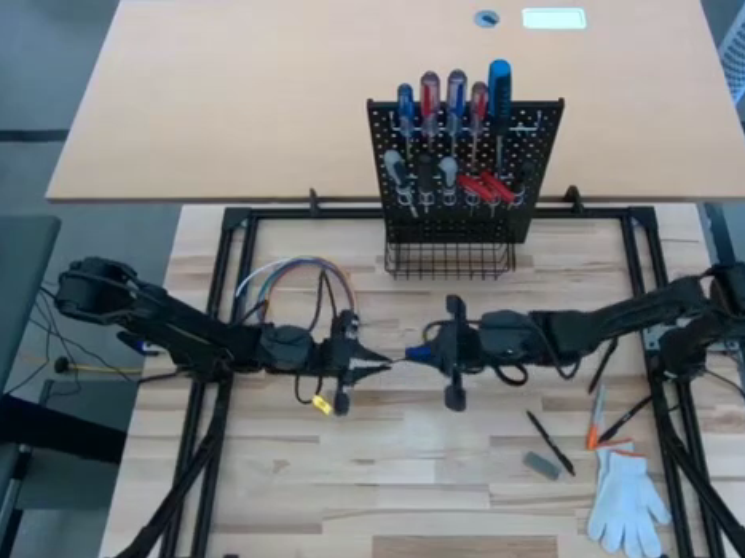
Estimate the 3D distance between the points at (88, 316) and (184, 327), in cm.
12.0
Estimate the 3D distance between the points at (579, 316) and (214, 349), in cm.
57.5
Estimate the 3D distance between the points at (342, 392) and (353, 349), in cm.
8.1
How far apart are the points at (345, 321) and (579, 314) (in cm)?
39.9
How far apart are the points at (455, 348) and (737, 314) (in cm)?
37.9
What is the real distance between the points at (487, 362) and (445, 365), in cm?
6.7
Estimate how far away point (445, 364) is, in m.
0.801
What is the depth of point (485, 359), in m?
0.768
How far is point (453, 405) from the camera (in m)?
0.757
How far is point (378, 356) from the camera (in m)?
0.914
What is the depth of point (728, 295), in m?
0.684
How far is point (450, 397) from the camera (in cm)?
76.0
